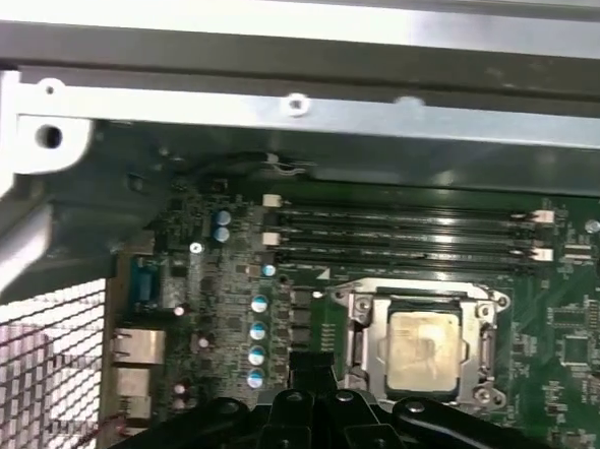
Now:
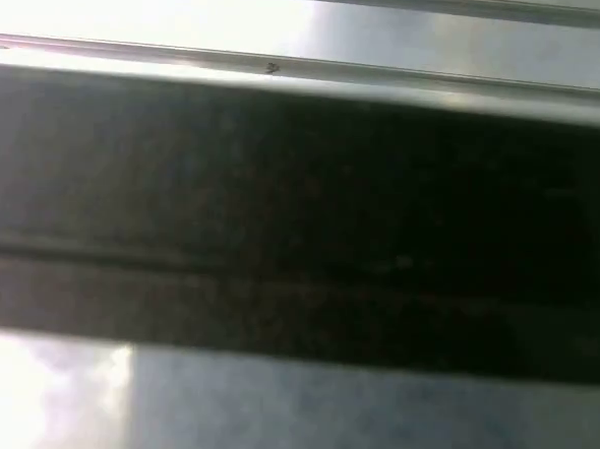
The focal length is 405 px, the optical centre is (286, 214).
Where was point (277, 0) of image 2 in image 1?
[394, 12]
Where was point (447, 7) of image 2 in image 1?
[521, 12]
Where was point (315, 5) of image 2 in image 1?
[423, 15]
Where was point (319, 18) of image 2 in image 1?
[426, 24]
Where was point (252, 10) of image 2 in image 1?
[376, 20]
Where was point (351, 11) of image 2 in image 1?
[450, 18]
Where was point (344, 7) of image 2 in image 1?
[444, 15]
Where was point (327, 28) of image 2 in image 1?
[433, 32]
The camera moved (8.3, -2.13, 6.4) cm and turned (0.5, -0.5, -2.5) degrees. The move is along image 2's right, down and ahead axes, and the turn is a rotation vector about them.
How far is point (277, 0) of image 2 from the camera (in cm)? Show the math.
Match in image 1: (394, 12)
Lens distortion: small
Corrected for the turn = (394, 12) rotated by (-0.5, 0.5, 2.5) degrees = (406, 21)
Parallax in x = 406 − 277 = 129 px
Pixels from centre = 406 − 286 = 120 px
Depth = (focal length × move right − pixels from centre × move ahead) / parallax = (405 × 8.3 − 120 × 6.4) / 129 = (3361.5 − 768) / 129 = 2593.5 / 129 = 20.1 cm
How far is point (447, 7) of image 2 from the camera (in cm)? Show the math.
Match in image 1: (521, 12)
Lens distortion: small
Corrected for the turn = (521, 12) rotated by (-0.5, 0.5, 2.5) degrees = (533, 26)
Parallax in x = 533 − 447 = 86 px
Pixels from centre = 533 − 286 = 247 px
Depth = (focal length × move right − pixels from centre × move ahead) / parallax = (405 × 8.3 − 247 × 6.4) / 86 = (3361.5 − 1580.8) / 86 = 1780.7 / 86 = 20.7 cm
